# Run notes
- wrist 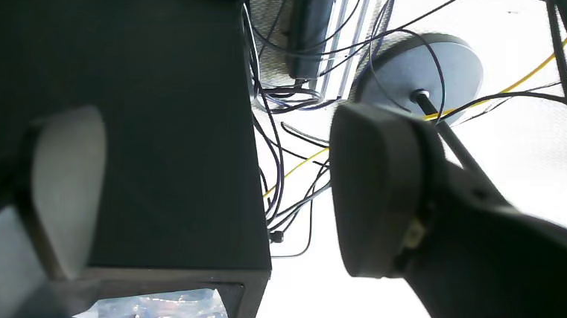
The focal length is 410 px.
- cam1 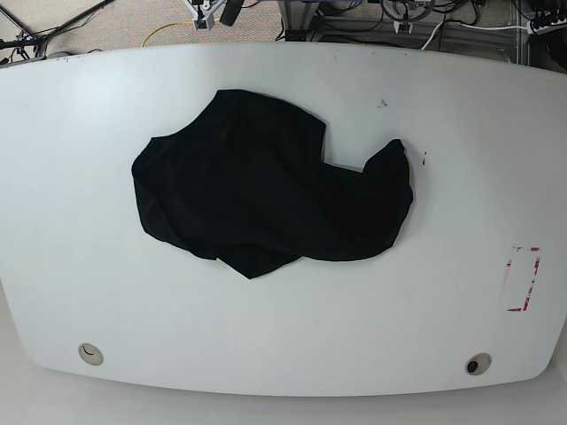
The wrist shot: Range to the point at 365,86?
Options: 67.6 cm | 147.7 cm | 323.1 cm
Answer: 67.6 cm
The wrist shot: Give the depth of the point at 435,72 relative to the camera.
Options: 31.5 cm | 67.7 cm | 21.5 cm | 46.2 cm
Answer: 67.7 cm
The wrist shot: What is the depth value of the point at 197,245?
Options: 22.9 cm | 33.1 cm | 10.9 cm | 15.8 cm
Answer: 22.9 cm
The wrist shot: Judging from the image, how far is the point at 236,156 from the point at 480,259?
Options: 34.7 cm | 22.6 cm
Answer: 22.6 cm
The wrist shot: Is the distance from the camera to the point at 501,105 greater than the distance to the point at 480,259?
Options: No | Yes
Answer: Yes
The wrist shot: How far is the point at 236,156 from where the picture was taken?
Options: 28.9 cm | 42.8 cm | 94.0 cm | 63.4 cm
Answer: 28.9 cm
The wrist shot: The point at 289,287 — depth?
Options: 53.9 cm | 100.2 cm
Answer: 100.2 cm
